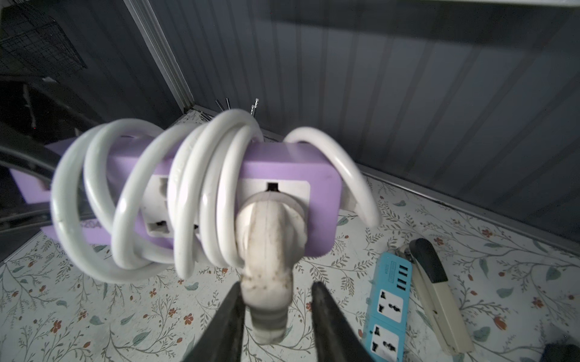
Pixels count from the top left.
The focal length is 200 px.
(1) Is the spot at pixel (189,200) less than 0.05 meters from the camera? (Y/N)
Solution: N
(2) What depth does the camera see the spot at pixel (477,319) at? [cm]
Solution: approximately 32.6 centimeters
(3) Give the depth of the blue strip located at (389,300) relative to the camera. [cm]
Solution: approximately 32.7 centimeters
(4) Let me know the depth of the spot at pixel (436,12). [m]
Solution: approximately 0.278 meters
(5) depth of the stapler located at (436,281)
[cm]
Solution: approximately 31.8 centimeters
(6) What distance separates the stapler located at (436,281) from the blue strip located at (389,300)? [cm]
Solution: approximately 7.7 centimeters
